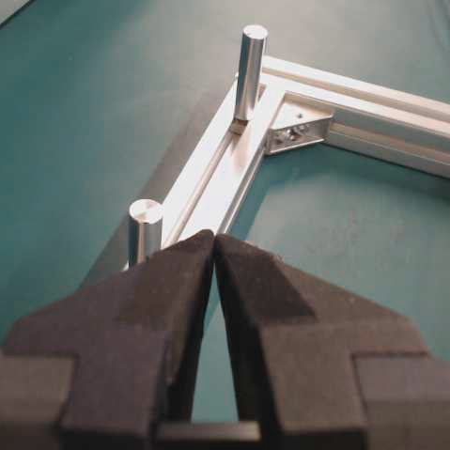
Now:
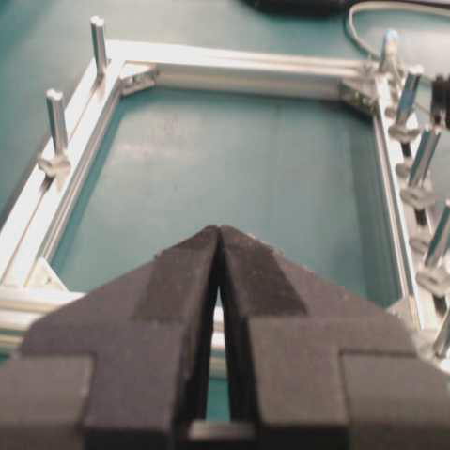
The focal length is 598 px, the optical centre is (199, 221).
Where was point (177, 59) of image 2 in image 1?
[371, 109]
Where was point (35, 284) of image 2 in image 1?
out of view
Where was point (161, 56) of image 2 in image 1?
[343, 97]
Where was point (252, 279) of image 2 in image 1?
on the gripper
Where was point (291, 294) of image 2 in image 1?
on the gripper
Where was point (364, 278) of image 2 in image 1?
out of view
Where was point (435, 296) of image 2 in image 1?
out of view
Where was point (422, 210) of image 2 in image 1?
out of view
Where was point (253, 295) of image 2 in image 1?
on the gripper
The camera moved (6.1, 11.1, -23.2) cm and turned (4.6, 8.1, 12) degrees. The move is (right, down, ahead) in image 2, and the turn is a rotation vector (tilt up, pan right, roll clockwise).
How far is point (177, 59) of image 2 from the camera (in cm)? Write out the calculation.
Same point in image 1: (371, 109)
Lens distortion: small
Without the rotation = (371, 109) rotated by (-4.6, -8.1, -12) degrees = (261, 137)
Parallax in x = 261 − 177 = 84 px
Pixels from centre = 261 − 199 = 62 px
Depth = (focal length × move right − pixels from centre × move ahead) ÷ parallax = (598 × 6.1 − 62 × (-23.2)) ÷ 84 = (3647.8 − (-1438.4)) ÷ 84 = 5086.2 ÷ 84 = 60.5 cm
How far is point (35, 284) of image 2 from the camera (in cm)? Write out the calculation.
Same point in image 1: out of view, so can't triangulate
Depth ≈ 38.0 cm
